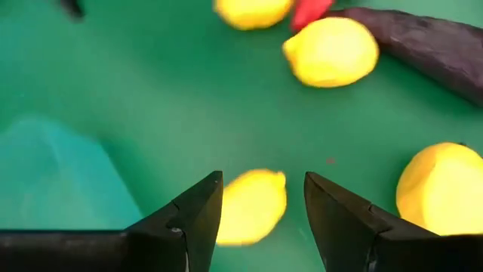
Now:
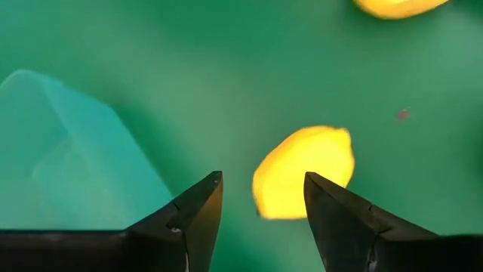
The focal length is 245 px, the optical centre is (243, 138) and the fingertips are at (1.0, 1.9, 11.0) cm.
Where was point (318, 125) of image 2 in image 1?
[262, 168]
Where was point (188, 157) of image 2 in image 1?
[159, 185]
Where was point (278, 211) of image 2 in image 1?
[229, 235]
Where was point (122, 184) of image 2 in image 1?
[103, 207]
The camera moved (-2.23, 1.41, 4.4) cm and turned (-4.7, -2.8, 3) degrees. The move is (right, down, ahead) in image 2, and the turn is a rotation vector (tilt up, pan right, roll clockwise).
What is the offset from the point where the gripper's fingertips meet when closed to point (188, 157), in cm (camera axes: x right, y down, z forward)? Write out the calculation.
Same point in image 1: (159, 185)
Lens distortion: small
Without the rotation = (159, 185) rotated by (4.7, 2.8, -3) degrees = (175, 168)
Disparity in x = 175 − 188 = -13 px
Pixels from centre = 175 − 243 = -68 px
Depth = (focal length × move right − pixels from centre × move ahead) ÷ disparity = (245 × (-2.23) − (-68) × 4.4) ÷ (-13) = (-546.35 − (-299.2)) ÷ (-13) = -247.15 ÷ (-13) = 19.0 cm
Right of the camera = (x − centre x) × depth ÷ focal length = (188 − 243) × 19.0 ÷ 245 = -4.3 cm
Down from the camera = (y − centre y) × depth ÷ focal length = (157 − 138) × 19.0 ÷ 245 = 1.5 cm
Offset = (right, down, depth) − fingertips = (-4.3, 1.5, 19.0) − (1.0, 1.9, 11.0) = (-5.3, -0.4, 8.0) cm
Would the fingertips close on that exact spot? no
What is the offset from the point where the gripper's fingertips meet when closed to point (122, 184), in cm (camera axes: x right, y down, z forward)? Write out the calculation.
Same point in image 1: (103, 207)
Lens distortion: small
Without the rotation = (103, 207) rotated by (4.7, 2.8, -3) degrees = (124, 191)
Disparity in y = 191 − 184 = 7 px, too small to triangulate
Depth by eye ≈ 16.7 cm
Right of the camera = (x − centre x) × depth ÷ focal length = (122 − 243) × 16.7 ÷ 245 = -8.2 cm
Down from the camera = (y − centre y) × depth ÷ focal length = (184 − 138) × 16.7 ÷ 245 = 3.1 cm
Offset = (right, down, depth) − fingertips = (-8.2, 3.1, 16.7) − (1.0, 1.9, 11.0) = (-9.2, 1.2, 5.7) cm
Would the fingertips close on that exact spot? no
